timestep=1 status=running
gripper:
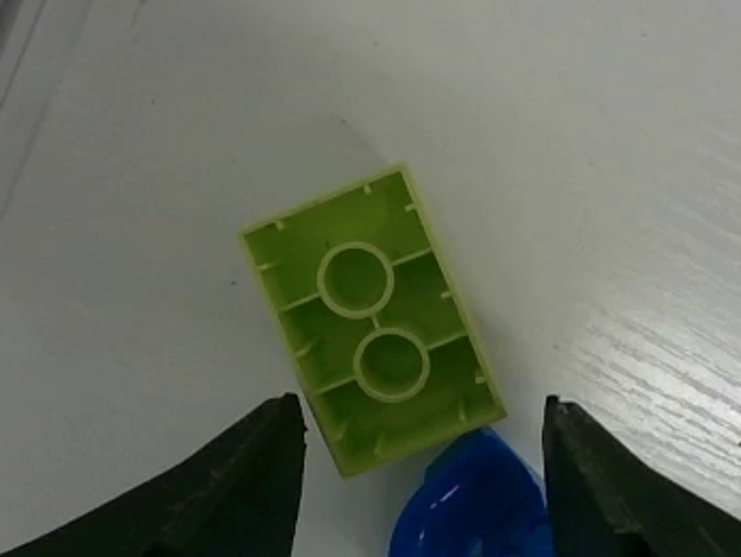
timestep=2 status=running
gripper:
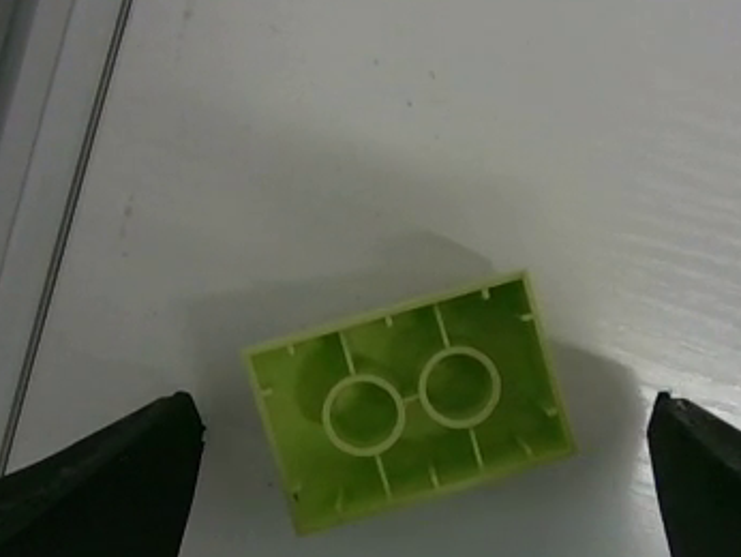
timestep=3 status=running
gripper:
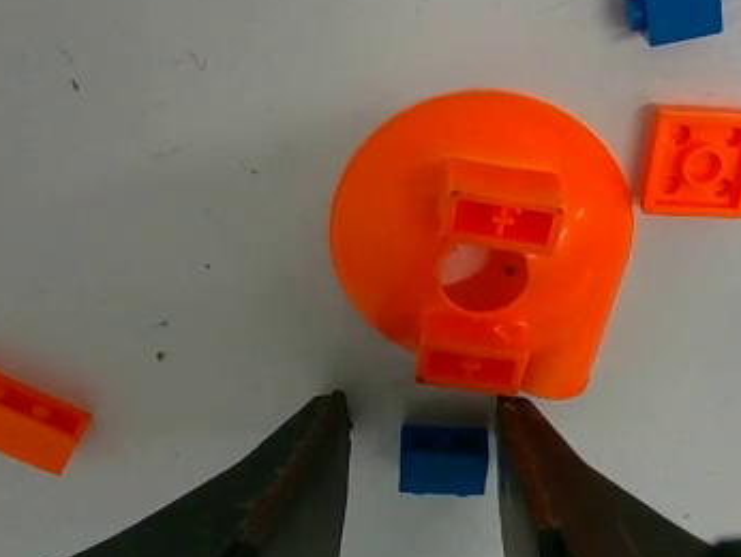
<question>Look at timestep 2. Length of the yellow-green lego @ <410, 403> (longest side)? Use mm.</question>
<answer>48mm.</answer>
